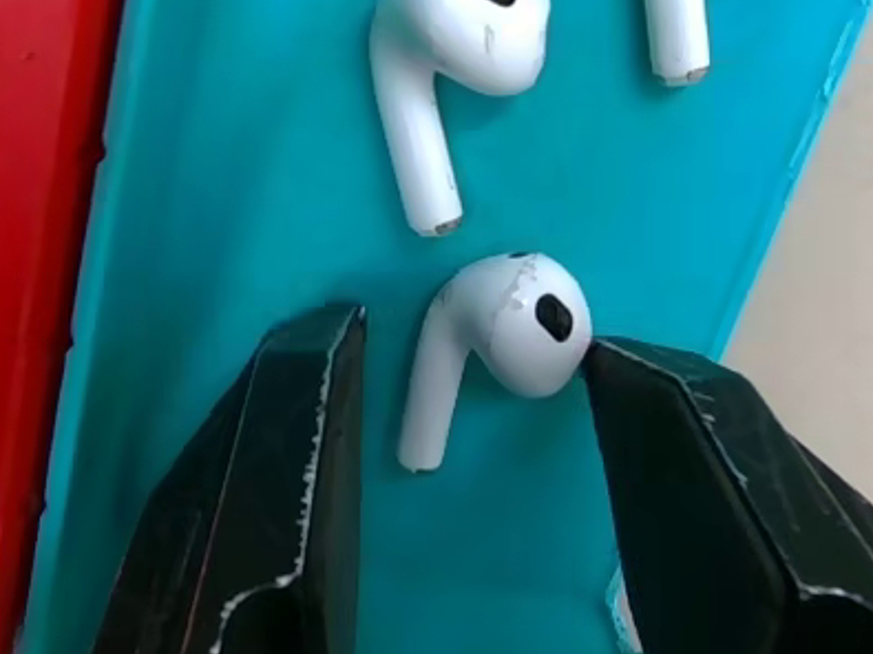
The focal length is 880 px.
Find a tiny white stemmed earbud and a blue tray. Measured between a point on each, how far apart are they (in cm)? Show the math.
Tiny white stemmed earbud: at (485, 343), depth ≈ 9.3 cm
Blue tray: at (255, 175), depth ≈ 9.6 cm
Gap across the image ≈ 3.1 cm
Depth gap = 9.6 - 9.3 = 0.3 cm
Straight-line distance = √(gap across the image² + depth gap²) = √(3.1² + 0.3²) = 3.1 cm
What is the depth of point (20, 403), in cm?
8.0
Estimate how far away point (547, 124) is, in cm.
10.1
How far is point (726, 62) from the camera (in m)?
0.102
